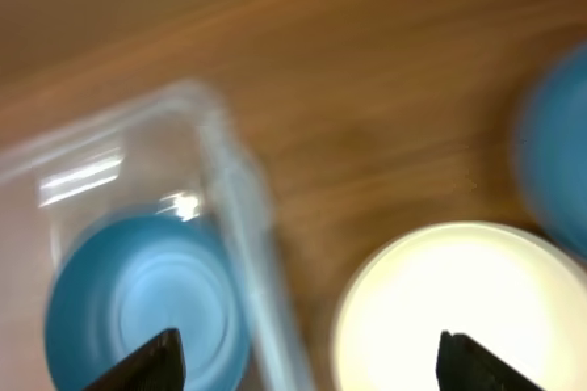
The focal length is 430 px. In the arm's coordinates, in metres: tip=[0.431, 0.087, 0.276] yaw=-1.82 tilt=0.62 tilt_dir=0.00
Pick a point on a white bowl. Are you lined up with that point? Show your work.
White bowl: pixel (470, 278)
Spot straight below the gripper: (378, 288)
Offset right in the image ≈ 0.077 m
Offset up in the image ≈ 0.007 m
Image right, in the arm's axes = (cos(yaw), sin(yaw)) = (cos(-1.82), sin(-1.82)) = (-0.247, -0.969)
Image up, in the arm's axes = (-sin(yaw), cos(yaw)) = (0.969, -0.247)
Move = offset right · image right + offset up · image up = 0.077 · (-0.247, -0.969) + 0.007 · (0.969, -0.247) = (-0.012, -0.076) m
New position = tip + move = (0.431, 0.087) + (-0.012, -0.076) = (0.419, 0.011) m
Length of the move = √((-0.012)² + (-0.076)²) = 0.077 m
Lined up (within 0.02 m)? 0.077 ≥ 0.02, so no
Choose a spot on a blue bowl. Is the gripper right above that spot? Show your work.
Blue bowl: pixel (146, 281)
Spot straight below the gripper: (378, 288)
Offset right in the image ≈ -0.215 m
Offset up in the image ≈ 0.003 m
Image right, in the arm's axes = (cos(yaw), sin(yaw)) = (cos(-1.82), sin(-1.82)) = (-0.247, -0.969)
Image up, in the arm's axes = (-sin(yaw), cos(yaw)) = (0.969, -0.247)
Move = offset right · image right + offset up · image up = -0.215 · (-0.247, -0.969) + 0.003 · (0.969, -0.247) = (0.056, 0.208) m
New position = tip + move = (0.431, 0.087) + (0.056, 0.208) = (0.487, 0.295) m
Length of the move = √(0.056² + 0.208²) = 0.215 m
Lined up (within 0.02 m)? 0.215 ≥ 0.02, so no
